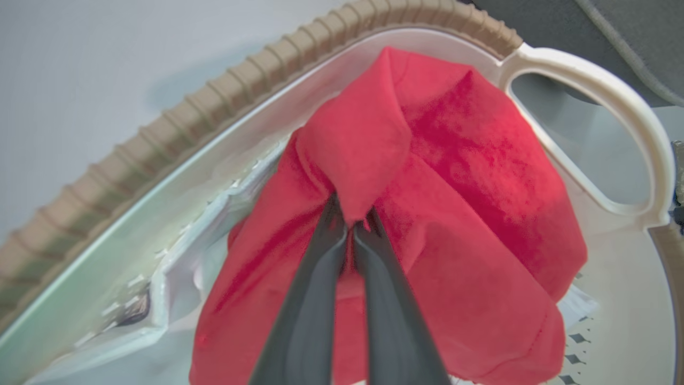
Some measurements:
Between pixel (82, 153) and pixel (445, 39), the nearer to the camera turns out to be pixel (445, 39).
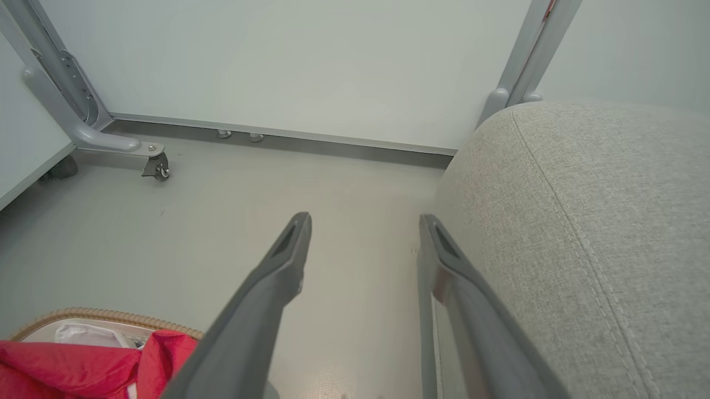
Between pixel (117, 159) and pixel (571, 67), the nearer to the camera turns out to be pixel (571, 67).
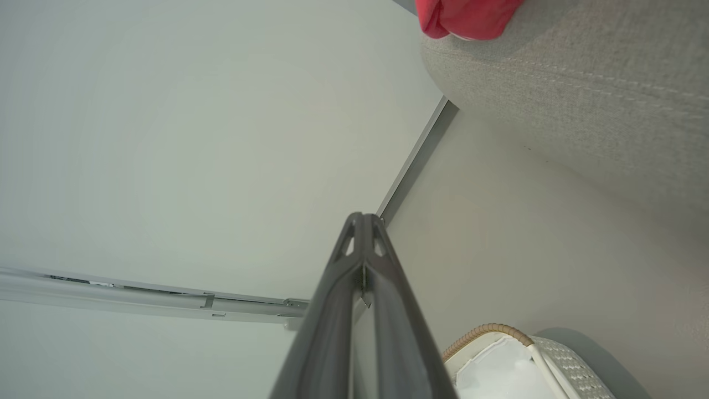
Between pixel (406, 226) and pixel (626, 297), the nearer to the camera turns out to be pixel (626, 297).
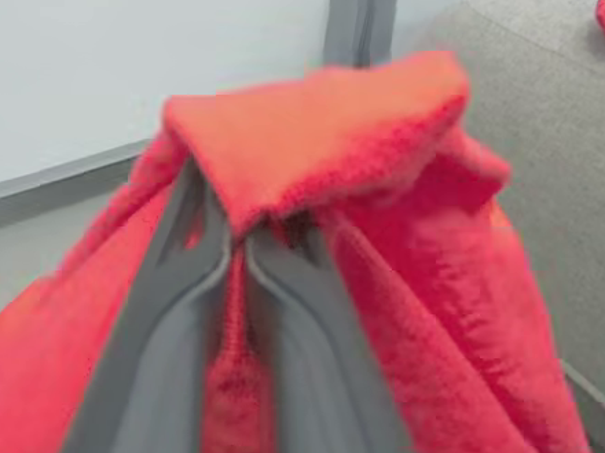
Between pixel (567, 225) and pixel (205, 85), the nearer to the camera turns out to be pixel (567, 225).
